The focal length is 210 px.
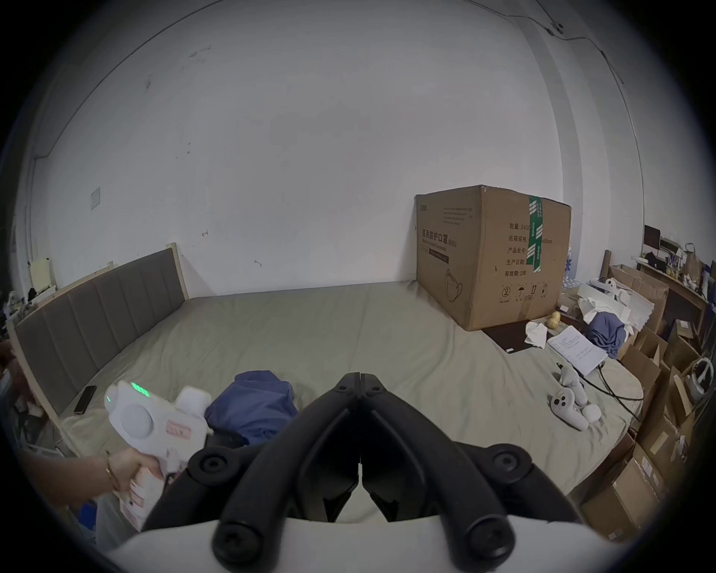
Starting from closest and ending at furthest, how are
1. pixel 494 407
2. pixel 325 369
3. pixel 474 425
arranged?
pixel 474 425 < pixel 494 407 < pixel 325 369

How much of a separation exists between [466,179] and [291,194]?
103.3 cm

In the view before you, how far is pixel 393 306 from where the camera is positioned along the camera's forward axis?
0.91 metres

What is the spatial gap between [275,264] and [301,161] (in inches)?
23.29

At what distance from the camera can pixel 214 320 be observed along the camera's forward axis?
0.83 metres

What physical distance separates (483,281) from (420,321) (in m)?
0.28

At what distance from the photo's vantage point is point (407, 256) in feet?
4.00

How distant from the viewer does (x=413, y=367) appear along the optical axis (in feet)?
1.75

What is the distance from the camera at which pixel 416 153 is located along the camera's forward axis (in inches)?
39.79

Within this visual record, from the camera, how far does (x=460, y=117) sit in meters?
0.93

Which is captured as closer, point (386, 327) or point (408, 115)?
point (386, 327)

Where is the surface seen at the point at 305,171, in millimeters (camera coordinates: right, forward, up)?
(-276, 1005, 614)

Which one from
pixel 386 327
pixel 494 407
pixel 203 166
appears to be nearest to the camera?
pixel 494 407

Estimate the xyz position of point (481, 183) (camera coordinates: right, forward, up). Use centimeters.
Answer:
(78.0, 108.8, 65.0)

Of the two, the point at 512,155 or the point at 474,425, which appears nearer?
the point at 474,425

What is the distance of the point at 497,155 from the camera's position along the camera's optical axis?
101.5 cm

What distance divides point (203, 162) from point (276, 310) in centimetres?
100.6

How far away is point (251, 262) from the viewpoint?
1139mm

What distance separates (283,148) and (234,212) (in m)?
0.45

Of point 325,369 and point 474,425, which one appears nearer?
point 474,425

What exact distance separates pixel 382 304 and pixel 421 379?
47.5cm

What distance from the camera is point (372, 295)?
103.7 centimetres

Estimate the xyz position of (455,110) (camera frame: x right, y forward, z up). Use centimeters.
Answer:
(60.0, 90.8, 107.8)
